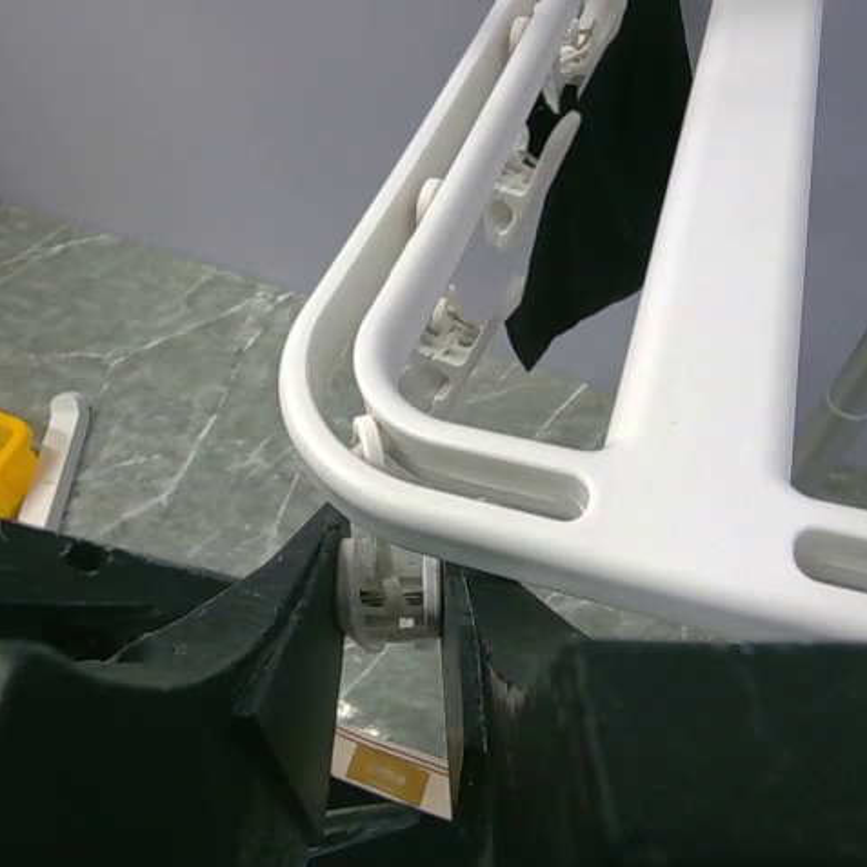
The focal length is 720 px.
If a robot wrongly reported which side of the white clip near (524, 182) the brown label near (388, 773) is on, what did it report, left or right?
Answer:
right
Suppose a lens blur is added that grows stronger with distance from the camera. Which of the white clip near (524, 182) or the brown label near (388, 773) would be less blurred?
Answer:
the white clip
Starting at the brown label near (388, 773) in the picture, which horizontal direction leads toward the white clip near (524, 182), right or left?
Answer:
right
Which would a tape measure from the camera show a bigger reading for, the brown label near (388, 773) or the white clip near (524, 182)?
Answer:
the brown label
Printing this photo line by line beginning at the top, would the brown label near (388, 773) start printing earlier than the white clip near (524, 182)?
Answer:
no
